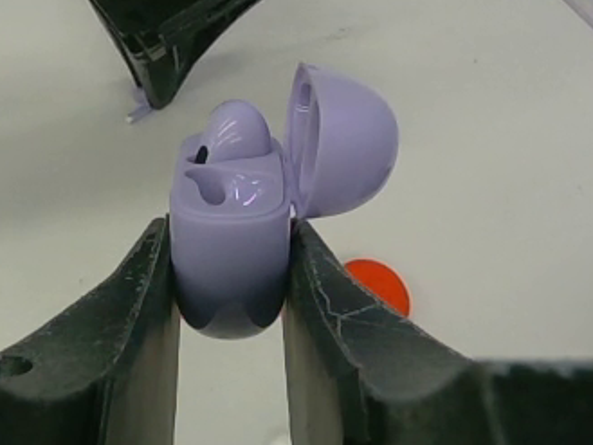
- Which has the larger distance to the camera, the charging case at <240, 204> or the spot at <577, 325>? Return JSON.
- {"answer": "spot at <577, 325>"}
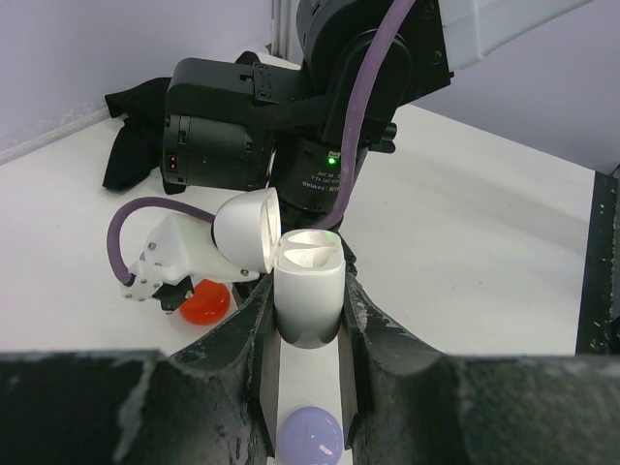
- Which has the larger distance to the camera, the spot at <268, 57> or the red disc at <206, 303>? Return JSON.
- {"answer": "spot at <268, 57>"}
